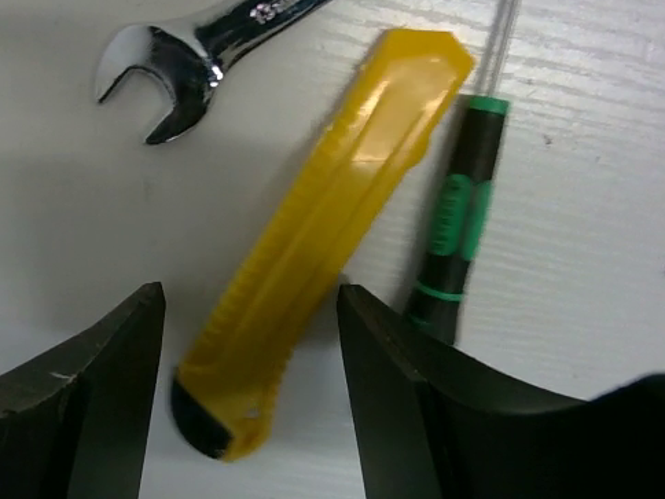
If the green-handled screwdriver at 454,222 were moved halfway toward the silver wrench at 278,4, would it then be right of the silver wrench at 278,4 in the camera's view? Yes.
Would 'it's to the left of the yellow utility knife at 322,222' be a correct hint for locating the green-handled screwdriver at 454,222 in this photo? No.
